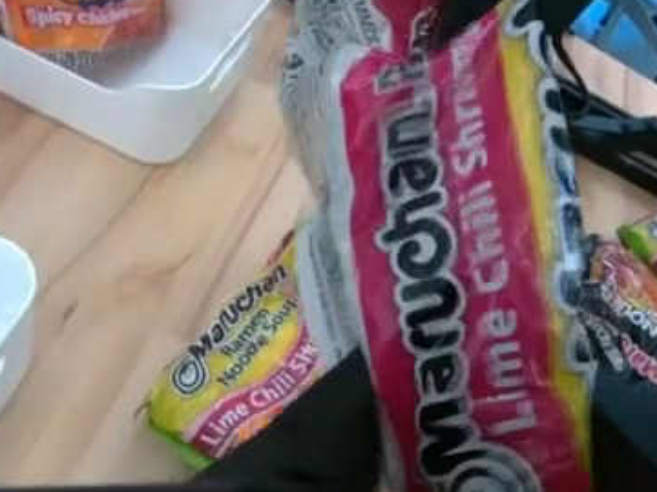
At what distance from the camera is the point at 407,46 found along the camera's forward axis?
9.7cm

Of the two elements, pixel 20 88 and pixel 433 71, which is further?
pixel 20 88

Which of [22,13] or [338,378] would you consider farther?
[22,13]

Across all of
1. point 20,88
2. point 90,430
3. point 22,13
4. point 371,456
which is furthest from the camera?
point 20,88

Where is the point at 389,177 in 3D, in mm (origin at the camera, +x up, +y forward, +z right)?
(10, 90, 9)

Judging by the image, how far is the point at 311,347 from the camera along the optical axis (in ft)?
1.108

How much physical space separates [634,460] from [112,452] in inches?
11.90

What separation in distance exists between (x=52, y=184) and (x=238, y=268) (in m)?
0.121

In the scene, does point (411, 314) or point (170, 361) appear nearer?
point (411, 314)

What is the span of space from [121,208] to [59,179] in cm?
4.0

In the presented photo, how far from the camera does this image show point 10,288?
0.298 meters

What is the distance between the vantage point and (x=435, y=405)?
80 mm

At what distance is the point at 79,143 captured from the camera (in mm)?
402

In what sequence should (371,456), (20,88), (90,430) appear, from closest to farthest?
(371,456), (90,430), (20,88)

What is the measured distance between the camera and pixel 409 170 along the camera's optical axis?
3.49 inches

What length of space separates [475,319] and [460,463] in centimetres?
2.0

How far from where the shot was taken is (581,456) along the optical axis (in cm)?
7.3

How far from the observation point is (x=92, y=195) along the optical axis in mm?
385

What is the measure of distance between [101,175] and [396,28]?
33.3 centimetres

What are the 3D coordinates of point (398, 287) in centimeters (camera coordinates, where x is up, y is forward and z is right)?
(-0.6, 8.5, 1.0)

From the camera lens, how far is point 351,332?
0.092 meters

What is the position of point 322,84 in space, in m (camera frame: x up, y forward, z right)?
(0.027, 0.102, -0.001)

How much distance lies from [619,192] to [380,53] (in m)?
0.533
